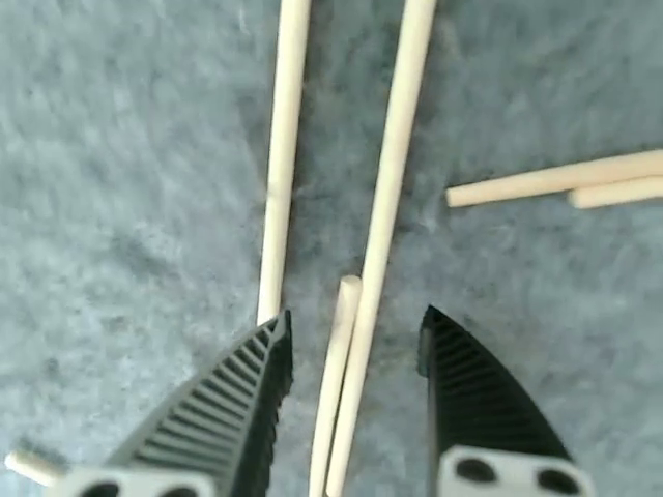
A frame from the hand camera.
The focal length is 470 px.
**Question:** Looking at this photo, what's the depth of point (221, 198)?
**Answer:** 117 mm

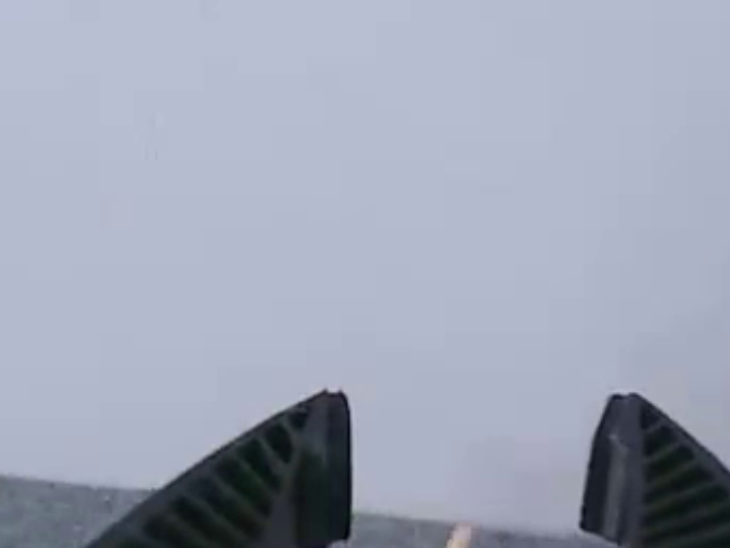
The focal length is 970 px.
**Question:** Looking at this photo, what's the depth of point (659, 59)?
**Answer:** 345 mm

